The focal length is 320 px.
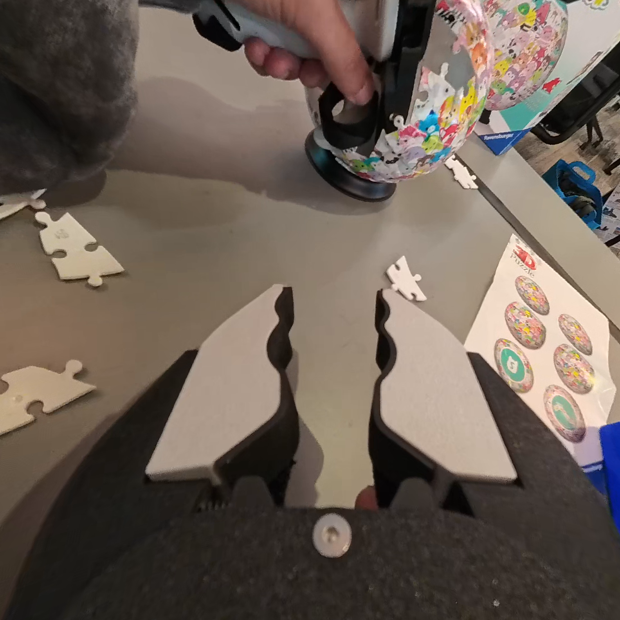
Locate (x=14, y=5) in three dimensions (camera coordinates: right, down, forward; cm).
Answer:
(-8.7, -9.0, 10.3)

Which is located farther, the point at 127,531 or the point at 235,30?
the point at 235,30

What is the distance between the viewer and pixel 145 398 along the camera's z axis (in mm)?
79

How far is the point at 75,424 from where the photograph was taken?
5.40 inches

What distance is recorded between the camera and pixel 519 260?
319 mm

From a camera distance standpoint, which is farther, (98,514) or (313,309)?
(313,309)

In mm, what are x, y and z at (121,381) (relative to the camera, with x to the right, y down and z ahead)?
(-84, 32, 149)

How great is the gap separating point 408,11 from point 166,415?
0.641 feet

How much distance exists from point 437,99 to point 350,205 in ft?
0.32

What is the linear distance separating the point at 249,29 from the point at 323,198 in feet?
0.35

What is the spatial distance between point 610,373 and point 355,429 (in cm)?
29.5

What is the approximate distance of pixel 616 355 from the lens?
30.5cm

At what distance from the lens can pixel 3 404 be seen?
13.2 centimetres

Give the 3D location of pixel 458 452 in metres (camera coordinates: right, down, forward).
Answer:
(0.031, 0.029, 0.062)

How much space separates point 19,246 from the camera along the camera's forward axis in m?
0.16

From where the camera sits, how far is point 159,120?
0.23m

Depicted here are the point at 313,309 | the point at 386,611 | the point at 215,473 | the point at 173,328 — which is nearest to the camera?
the point at 386,611

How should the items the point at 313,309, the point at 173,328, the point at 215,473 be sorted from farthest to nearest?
1. the point at 313,309
2. the point at 173,328
3. the point at 215,473

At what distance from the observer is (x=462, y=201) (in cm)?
33.1

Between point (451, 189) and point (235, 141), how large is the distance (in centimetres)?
22.7

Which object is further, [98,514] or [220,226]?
[220,226]

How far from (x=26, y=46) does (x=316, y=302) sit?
0.16 meters

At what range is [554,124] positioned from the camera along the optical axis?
132.1cm
